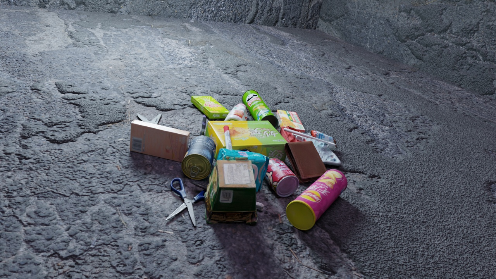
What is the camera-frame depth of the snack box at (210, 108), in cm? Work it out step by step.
Opposite edges: (195, 95), (224, 118)
True size parallel to the image plane: about 13.4 cm
Apparent size = sqrt((224 - 195)^2 + (118 - 95)^2) = 37 px
Focal length: about 360 px
Distance from the camera = focal length * true size / apparent size = 360 * 13.4 / 37 = 130.4 cm
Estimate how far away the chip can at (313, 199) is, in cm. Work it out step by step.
Opposite edges: (340, 170), (292, 225)
True size parallel to the image plane: about 17.6 cm
Apparent size = sqrt((340 - 292)^2 + (225 - 170)^2) = 73 px
Distance from the camera = focal length * true size / apparent size = 360 * 17.6 / 73 = 86.8 cm
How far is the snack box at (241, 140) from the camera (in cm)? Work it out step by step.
Opposite edges: (205, 133), (286, 142)
True size parallel to the image plane: about 24.5 cm
Apparent size = sqrt((286 - 205)^2 + (142 - 133)^2) = 81 px
Distance from the camera = focal length * true size / apparent size = 360 * 24.5 / 81 = 108.9 cm
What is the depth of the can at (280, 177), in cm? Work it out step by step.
Opposite edges: (269, 160), (296, 190)
True size parallel to the image plane: about 10.5 cm
Apparent size = sqrt((296 - 269)^2 + (190 - 160)^2) = 40 px
Distance from the camera = focal length * true size / apparent size = 360 * 10.5 / 40 = 94.5 cm
